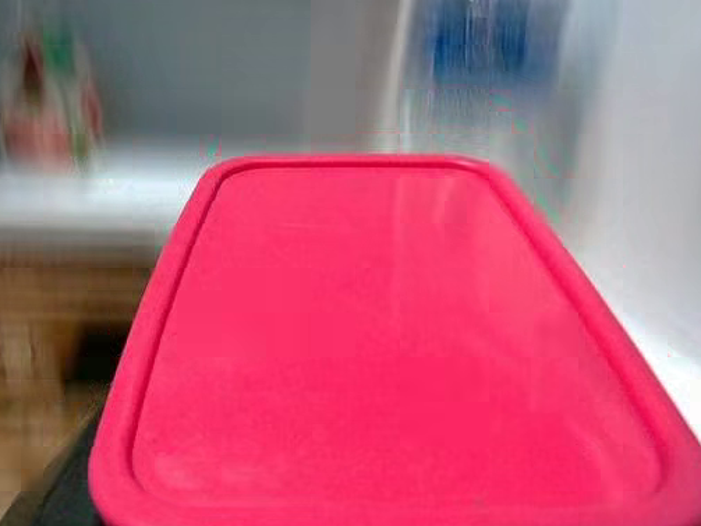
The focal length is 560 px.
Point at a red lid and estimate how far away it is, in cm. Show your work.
Location: (381, 405)
Opposite edges: (113, 387), (655, 381)
Size in pixels = sqrt((655 - 113)^2 + (387 - 381)^2) = 542 px
True size ≈ 6.1 cm
Depth = focal length * true size / size in pixels = 560 * 6.1 / 542 = 6.3 cm
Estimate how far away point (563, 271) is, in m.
0.076
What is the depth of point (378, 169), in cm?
10.2
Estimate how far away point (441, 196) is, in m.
0.093
